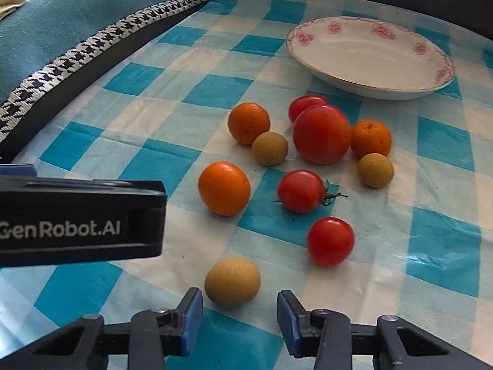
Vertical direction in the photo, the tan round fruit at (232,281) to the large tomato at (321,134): up.
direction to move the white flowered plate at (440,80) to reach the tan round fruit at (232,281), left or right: left
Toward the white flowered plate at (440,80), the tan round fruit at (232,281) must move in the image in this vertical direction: up.
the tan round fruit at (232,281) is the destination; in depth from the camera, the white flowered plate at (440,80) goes closer
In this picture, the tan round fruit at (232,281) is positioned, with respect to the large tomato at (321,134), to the left.
